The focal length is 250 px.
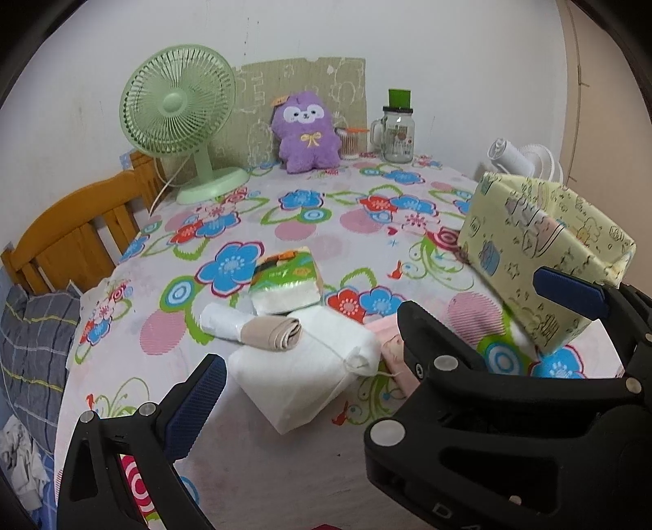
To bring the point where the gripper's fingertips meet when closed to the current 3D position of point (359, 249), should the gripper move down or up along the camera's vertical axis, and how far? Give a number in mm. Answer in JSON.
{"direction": "up", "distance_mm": 74}

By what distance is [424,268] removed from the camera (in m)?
0.247

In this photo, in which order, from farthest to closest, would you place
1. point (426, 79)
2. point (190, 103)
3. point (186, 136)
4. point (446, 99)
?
point (446, 99), point (426, 79), point (186, 136), point (190, 103)

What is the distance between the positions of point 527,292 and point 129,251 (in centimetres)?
53.3

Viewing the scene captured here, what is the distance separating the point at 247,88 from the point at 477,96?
2.379ft

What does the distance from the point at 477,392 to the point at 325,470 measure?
115mm

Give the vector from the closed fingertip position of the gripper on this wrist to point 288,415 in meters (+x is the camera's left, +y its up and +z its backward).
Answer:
(0.024, -0.042, -0.003)

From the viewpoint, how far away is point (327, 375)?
0.476 ft

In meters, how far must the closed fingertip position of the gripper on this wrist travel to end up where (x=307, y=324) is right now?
0.049

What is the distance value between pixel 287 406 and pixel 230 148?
2.075 feet

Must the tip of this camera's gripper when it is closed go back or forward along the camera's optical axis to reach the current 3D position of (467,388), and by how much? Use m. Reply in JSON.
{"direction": "back", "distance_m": 0.080}

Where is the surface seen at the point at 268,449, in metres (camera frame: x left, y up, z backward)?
(0.038, -0.103, -0.130)

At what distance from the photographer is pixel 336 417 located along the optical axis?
0.145 metres

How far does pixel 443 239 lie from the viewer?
0.285m

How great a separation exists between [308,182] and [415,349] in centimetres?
44.3

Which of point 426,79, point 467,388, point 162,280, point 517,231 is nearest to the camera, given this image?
point 467,388

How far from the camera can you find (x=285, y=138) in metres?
0.479

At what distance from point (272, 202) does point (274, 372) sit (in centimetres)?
31.6

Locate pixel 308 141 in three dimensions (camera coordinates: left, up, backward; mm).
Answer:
(43, 303, -469)

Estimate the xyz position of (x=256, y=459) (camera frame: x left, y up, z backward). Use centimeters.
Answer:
(4.5, -10.8, -12.4)

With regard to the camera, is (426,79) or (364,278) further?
(426,79)

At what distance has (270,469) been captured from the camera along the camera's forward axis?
120 millimetres

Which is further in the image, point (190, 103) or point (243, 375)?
point (190, 103)

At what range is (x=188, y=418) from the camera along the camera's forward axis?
0.073 meters

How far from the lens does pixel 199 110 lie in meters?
0.303

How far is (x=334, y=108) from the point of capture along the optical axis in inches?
21.30

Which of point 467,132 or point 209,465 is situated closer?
point 209,465
